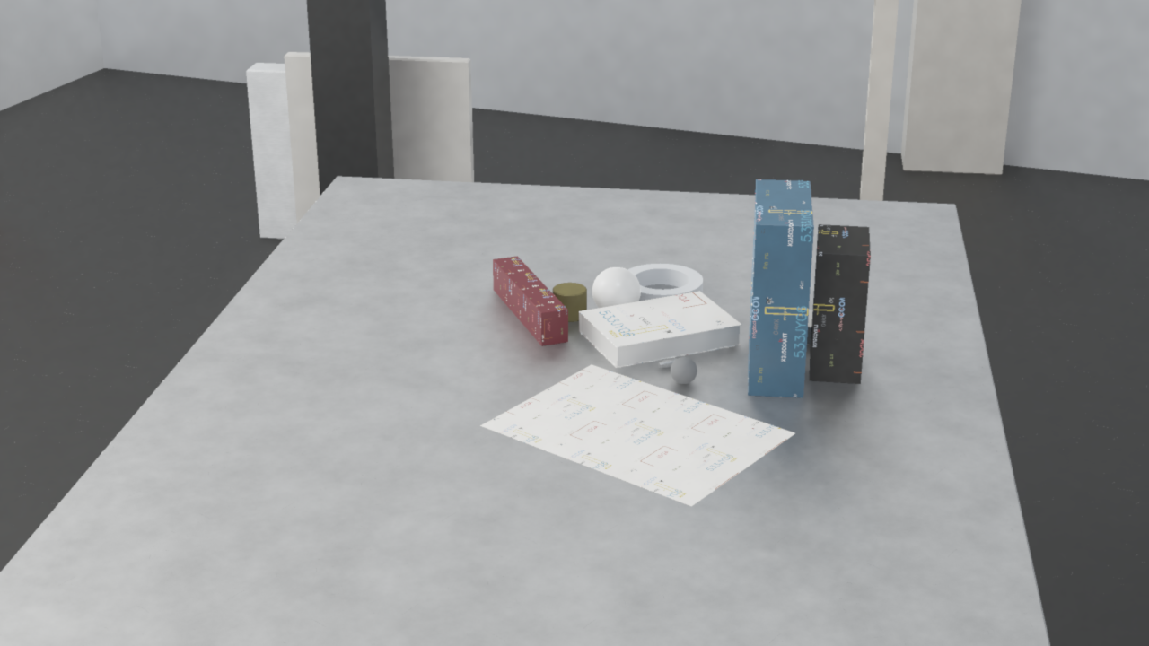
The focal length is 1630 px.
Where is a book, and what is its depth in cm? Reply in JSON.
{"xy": [659, 328], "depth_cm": 206.8}
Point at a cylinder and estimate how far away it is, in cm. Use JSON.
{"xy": [572, 298], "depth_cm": 214.4}
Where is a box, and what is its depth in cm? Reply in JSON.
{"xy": [530, 301], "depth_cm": 210.5}
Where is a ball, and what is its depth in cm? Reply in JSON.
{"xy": [683, 371], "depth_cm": 196.8}
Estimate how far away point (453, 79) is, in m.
4.058
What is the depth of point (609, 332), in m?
2.058
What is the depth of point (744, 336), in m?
2.115
